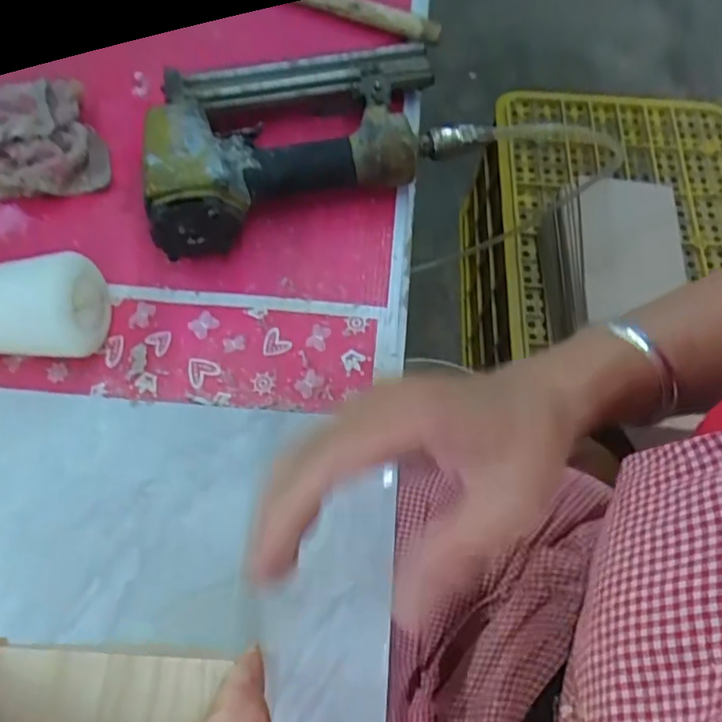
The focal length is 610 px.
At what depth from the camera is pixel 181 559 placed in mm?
350

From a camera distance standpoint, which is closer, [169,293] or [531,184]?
[169,293]

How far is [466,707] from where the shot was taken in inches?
14.55

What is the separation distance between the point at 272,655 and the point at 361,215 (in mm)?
302

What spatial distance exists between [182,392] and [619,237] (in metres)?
0.639

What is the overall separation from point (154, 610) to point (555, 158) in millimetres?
940

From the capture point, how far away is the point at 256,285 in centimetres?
43.6

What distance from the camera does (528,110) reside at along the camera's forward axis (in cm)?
107.6

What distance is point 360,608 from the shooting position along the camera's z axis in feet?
1.145

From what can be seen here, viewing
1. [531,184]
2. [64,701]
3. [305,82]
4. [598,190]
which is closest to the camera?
[64,701]

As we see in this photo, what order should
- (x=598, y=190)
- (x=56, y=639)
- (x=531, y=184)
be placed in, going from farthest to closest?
(x=531, y=184) > (x=598, y=190) > (x=56, y=639)

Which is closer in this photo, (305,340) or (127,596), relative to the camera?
(127,596)

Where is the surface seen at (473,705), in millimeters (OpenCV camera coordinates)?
(67, 207, 367)

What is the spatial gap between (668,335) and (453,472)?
0.139 m

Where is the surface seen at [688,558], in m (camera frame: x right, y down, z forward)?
(0.104, 0.063, 0.195)

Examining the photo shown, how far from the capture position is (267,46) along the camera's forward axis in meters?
0.584

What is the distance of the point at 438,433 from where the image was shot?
245mm

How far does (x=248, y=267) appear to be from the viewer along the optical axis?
0.435m

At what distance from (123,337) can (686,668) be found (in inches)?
14.54

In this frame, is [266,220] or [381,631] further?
[266,220]

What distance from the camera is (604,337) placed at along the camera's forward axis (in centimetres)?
29.7

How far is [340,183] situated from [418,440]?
26.5 cm

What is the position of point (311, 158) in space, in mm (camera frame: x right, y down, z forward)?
(-36, -144, 436)
